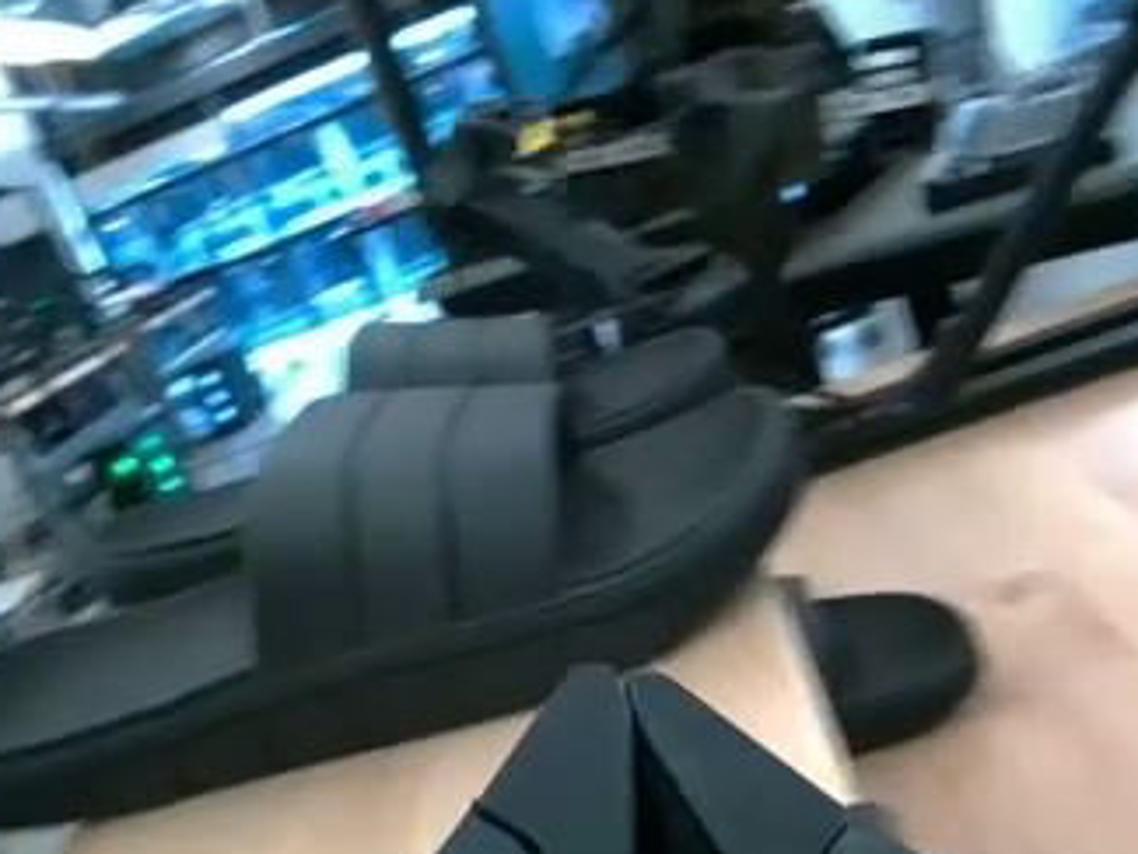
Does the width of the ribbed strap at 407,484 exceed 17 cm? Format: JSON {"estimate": false}
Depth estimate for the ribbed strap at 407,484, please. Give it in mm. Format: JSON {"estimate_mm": 270}
